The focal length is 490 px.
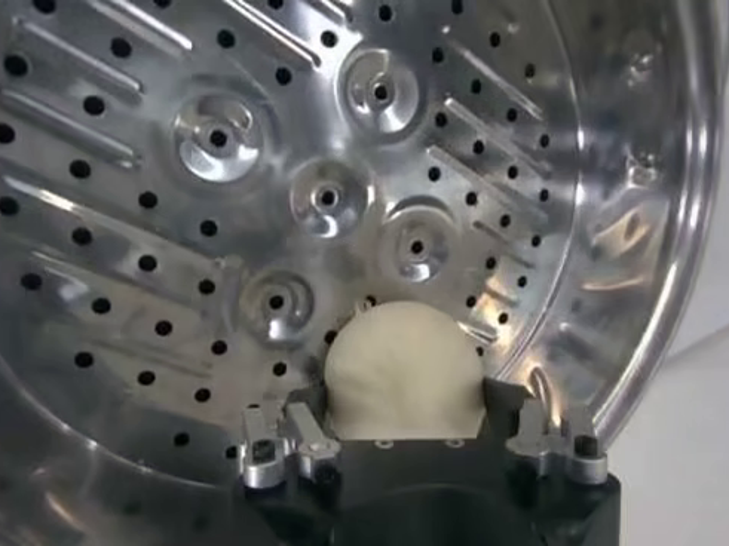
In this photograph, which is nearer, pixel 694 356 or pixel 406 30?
pixel 406 30

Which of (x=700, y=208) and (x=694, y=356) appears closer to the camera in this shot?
(x=700, y=208)

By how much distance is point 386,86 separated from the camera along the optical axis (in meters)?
0.209

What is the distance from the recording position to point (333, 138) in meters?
0.203

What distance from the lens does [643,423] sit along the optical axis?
0.488 m

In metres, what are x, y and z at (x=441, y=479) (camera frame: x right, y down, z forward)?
(0.023, 0.061, 0.141)

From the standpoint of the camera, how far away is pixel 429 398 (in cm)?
22.5

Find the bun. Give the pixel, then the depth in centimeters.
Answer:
(401, 371), 22.7 centimeters

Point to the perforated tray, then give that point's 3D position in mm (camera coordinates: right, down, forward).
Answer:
(276, 193), at (-35, -32, 200)

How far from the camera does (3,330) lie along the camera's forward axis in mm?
198

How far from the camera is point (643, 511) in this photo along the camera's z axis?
40.2 cm

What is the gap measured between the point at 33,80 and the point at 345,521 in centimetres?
16.9

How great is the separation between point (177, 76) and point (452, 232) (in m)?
0.132

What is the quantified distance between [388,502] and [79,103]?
0.538ft

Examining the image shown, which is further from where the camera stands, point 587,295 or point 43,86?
point 587,295

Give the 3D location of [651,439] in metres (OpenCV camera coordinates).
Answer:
(0.284, 0.165, 0.466)

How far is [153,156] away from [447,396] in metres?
0.159

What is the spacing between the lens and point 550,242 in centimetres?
24.8

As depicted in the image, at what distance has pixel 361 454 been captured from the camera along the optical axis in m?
0.154
